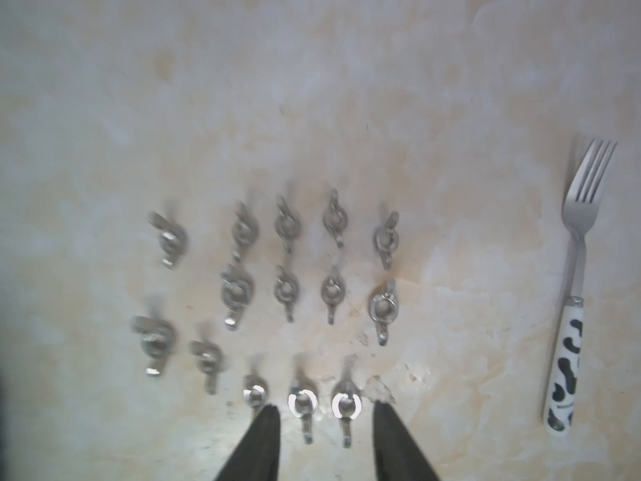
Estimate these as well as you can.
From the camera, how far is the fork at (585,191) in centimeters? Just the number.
18
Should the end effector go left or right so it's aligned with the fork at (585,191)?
right
